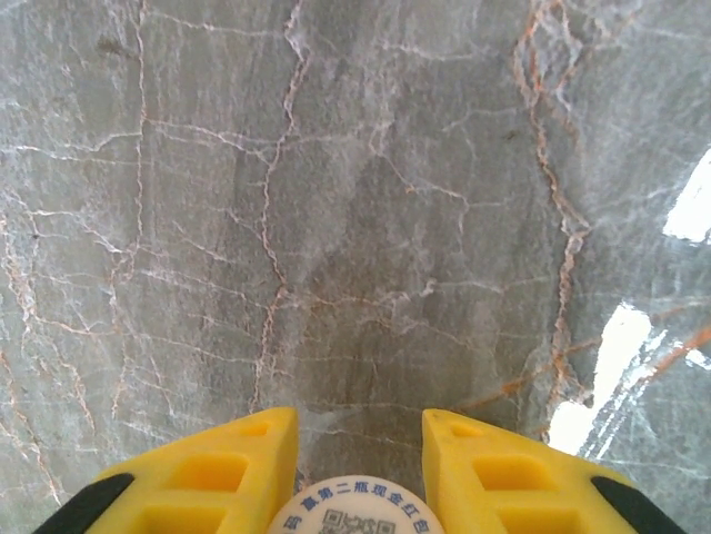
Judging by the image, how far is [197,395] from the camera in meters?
0.11

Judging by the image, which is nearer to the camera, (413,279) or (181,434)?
(413,279)

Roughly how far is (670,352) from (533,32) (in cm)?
5.9

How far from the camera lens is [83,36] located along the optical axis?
3.35 inches

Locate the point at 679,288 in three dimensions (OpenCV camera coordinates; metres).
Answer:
(0.053, 0.004, 0.072)

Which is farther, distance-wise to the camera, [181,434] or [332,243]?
[181,434]

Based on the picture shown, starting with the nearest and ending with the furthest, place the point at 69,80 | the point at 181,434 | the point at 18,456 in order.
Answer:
the point at 69,80, the point at 181,434, the point at 18,456

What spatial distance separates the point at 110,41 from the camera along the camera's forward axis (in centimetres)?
8.4

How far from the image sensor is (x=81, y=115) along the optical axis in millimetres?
91

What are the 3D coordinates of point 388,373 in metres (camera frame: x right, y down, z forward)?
(0.006, 0.023, 0.091)

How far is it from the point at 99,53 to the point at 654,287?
0.11 meters

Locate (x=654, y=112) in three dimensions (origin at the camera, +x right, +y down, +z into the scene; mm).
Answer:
(45, -23, 65)

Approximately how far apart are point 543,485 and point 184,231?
3.20 inches

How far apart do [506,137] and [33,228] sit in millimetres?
109

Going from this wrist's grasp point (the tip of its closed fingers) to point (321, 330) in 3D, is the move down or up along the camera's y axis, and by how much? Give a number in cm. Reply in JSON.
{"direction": "up", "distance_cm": 2.1}

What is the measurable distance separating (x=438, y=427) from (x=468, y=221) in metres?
0.04

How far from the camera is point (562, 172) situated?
2.79 inches

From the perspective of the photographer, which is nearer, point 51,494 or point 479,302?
point 479,302

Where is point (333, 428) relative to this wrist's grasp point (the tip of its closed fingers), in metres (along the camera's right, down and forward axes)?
(-0.006, 0.003, 0.006)

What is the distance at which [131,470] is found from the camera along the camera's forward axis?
2.56 inches

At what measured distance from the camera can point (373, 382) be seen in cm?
9.3

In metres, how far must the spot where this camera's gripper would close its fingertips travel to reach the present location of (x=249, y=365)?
0.03

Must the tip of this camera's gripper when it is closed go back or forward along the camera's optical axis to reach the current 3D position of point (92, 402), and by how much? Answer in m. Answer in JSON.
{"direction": "forward", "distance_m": 0.025}

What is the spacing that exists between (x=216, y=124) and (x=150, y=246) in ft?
0.11

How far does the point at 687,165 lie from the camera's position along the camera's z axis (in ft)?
0.22

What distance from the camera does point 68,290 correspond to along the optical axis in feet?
0.35

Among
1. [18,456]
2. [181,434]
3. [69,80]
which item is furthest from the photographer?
[18,456]
